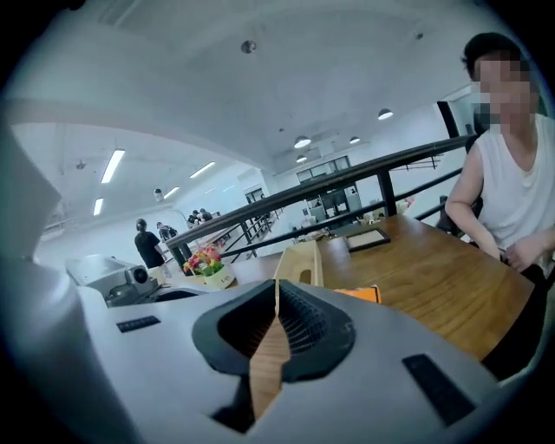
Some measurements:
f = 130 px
**Question:** What's the range from the camera to the spot at <303, 316>?
A) 4.0 cm
B) 7.3 cm
C) 2.2 cm
D) 1.2 cm
**Answer:** B

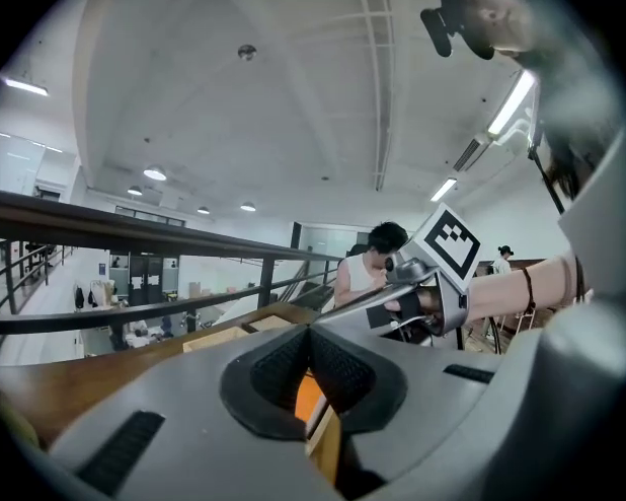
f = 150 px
**Question:** What's the range from the camera to the spot at <219, 118>?
A) 220.0 cm
B) 133.2 cm
**Answer:** A

